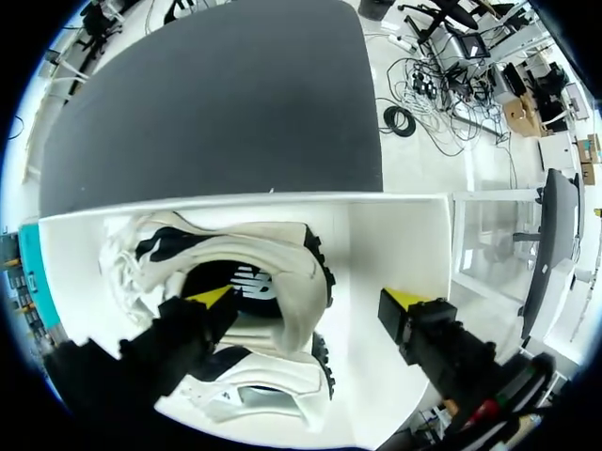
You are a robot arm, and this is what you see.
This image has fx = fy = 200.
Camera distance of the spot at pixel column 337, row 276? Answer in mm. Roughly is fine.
About 206 millimetres
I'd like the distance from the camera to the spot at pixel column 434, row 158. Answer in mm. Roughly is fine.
About 980 millimetres
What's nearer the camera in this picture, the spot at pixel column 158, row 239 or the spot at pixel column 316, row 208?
The spot at pixel column 158, row 239
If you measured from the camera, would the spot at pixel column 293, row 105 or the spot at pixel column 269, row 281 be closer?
The spot at pixel column 269, row 281
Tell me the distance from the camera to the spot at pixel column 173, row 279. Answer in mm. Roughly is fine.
About 103 millimetres
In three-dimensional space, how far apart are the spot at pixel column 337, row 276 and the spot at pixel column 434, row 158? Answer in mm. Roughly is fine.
About 1165 millimetres
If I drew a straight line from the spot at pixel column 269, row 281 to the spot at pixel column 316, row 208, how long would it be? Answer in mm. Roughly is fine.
About 86 millimetres
